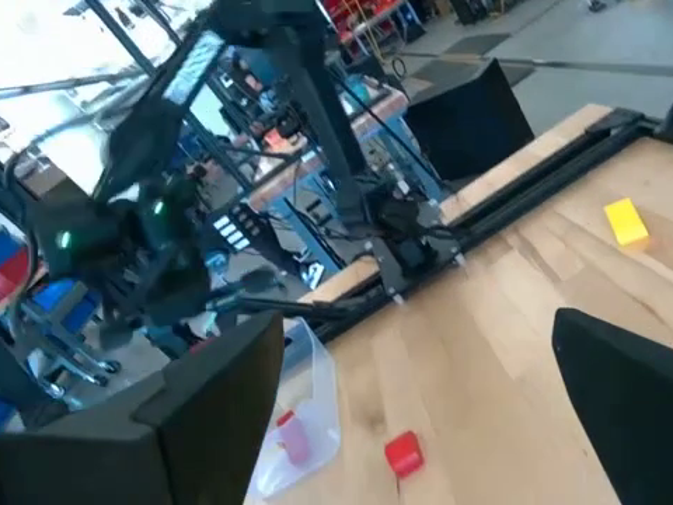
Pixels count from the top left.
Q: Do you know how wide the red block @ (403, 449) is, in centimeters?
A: Something like 3.3 cm.
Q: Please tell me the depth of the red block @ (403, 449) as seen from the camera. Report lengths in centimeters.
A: Depth: 43.9 cm.
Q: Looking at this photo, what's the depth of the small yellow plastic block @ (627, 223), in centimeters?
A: Looks like 50.0 cm.
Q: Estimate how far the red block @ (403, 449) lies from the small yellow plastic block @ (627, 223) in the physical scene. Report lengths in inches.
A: It's about 13.4 in.
